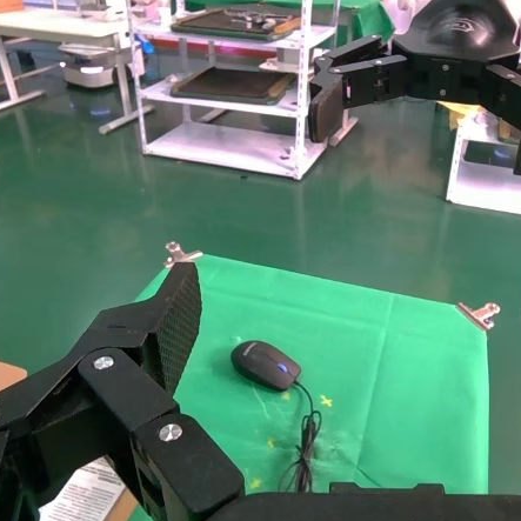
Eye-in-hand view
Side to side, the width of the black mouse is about 5.6 cm.
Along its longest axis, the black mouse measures 10.0 cm.
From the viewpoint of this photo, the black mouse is 74.7 cm away.
